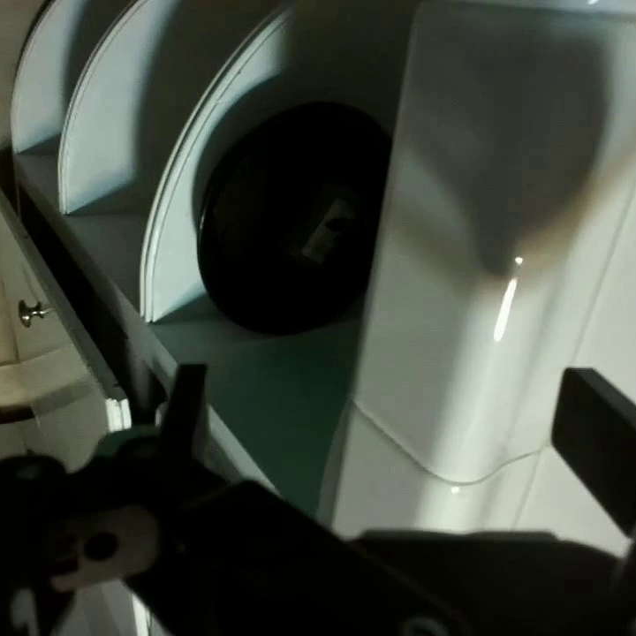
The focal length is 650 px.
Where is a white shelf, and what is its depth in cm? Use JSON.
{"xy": [174, 266], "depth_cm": 50.3}
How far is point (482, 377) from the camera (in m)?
0.212
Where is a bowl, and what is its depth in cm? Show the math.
Position in the image: (298, 221)
Opposite edges: (269, 334), (308, 105)
Span in the image = √((308 − 269)² + (334 − 105)²) = 232 px
Real span ≈ 17.3 cm
Distance = focal length × real span / span in the image = 650 × 17.3 / 232 = 48.5 cm
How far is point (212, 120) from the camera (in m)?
0.464
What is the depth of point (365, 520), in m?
0.277
